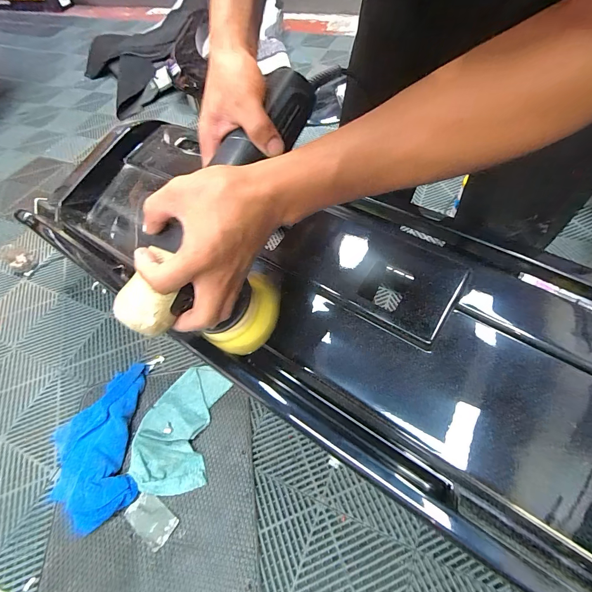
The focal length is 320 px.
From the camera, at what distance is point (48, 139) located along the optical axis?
5.338 feet

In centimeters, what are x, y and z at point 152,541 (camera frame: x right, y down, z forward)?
(-29.6, 50.8, 66.4)

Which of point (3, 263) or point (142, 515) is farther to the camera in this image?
point (3, 263)

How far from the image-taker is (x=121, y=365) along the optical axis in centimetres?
88.2

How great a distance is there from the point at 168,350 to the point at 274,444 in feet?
1.327

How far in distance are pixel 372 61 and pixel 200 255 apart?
1.285ft

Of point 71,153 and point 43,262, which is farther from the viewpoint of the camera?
point 71,153

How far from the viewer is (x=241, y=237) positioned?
9.95 inches

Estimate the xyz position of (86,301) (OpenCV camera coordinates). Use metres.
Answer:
(-0.671, 0.019, 1.028)

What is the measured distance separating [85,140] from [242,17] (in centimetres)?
185.4

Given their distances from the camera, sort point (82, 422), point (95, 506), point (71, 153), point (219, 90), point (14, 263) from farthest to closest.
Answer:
point (71, 153)
point (14, 263)
point (82, 422)
point (95, 506)
point (219, 90)

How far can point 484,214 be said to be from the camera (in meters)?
0.481

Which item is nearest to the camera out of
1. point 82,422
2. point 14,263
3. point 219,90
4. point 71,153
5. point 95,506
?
point 219,90

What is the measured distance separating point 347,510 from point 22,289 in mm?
1198

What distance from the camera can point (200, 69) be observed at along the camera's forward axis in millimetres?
1555

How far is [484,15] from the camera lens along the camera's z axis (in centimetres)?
33.4

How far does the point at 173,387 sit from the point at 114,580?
1.268 feet

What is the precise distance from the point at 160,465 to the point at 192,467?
0.070 m

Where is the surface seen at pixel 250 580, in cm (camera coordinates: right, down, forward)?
(-8.9, 55.1, 62.2)

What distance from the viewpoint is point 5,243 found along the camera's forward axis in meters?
1.177

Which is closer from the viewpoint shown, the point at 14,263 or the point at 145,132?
the point at 145,132

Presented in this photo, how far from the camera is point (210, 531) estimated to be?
67.2 centimetres

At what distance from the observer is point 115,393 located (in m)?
0.811
